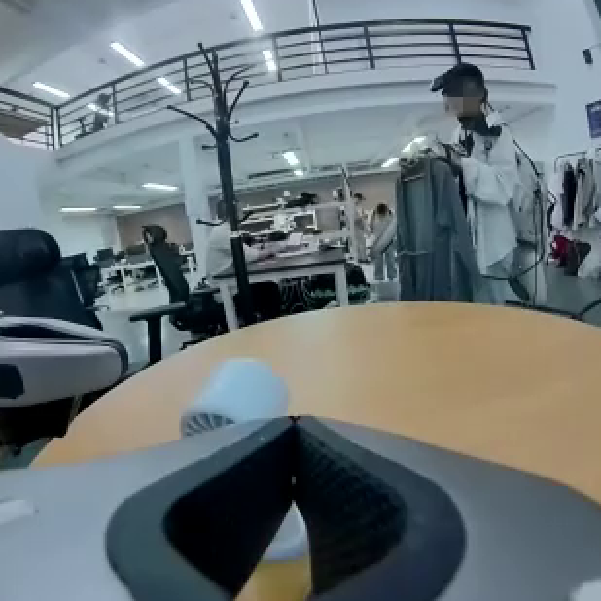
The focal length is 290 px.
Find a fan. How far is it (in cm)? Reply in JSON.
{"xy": [230, 393], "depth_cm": 15.9}
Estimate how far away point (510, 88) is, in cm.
291.2
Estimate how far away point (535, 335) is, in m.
0.465
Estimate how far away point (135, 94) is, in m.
3.595
